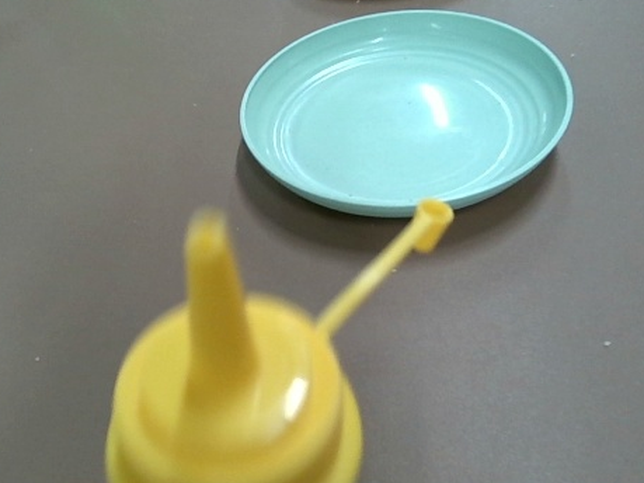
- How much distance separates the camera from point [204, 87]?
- around 422mm
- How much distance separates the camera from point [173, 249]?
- around 313mm
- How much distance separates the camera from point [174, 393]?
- around 117mm
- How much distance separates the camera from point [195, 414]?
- around 114mm
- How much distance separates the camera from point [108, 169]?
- around 370mm
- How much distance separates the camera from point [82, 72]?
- around 461mm
